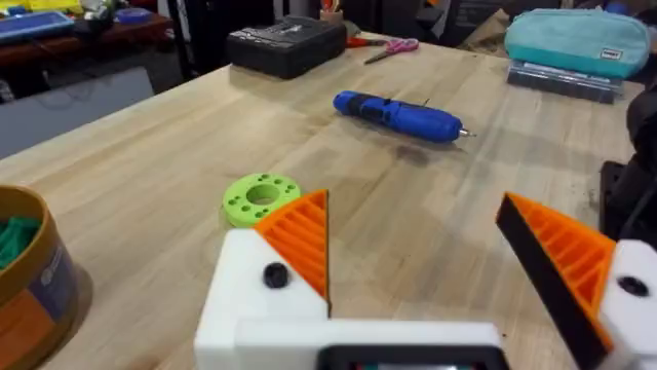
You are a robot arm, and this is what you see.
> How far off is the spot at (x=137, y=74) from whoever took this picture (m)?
Roughly 1.483 meters from the viewpoint.
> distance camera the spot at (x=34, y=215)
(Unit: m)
0.306 meters.
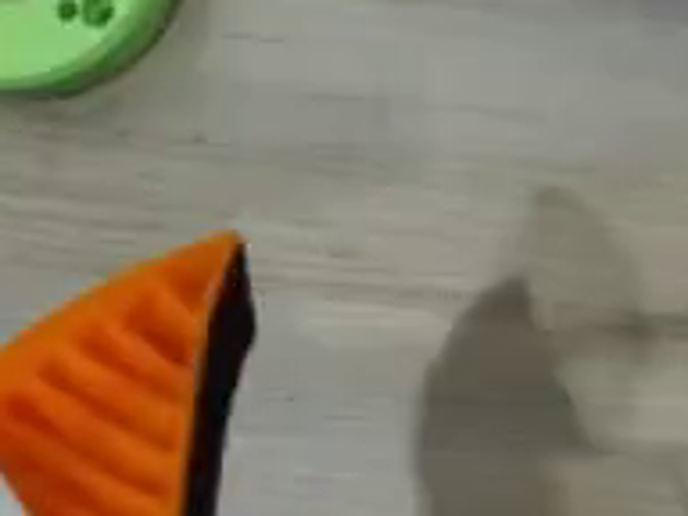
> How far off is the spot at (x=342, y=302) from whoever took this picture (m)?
Roughly 0.387 meters from the viewpoint.
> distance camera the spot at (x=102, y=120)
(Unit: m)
0.407 meters.
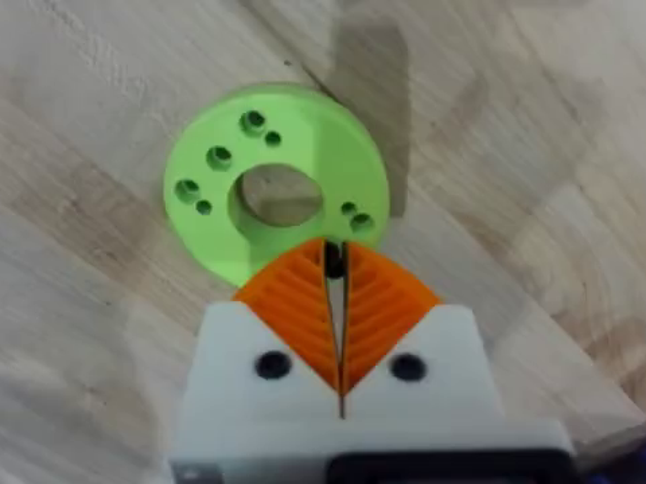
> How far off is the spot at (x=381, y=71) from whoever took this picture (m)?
Roughly 0.186 meters from the viewpoint.
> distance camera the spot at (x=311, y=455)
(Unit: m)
0.108 meters.
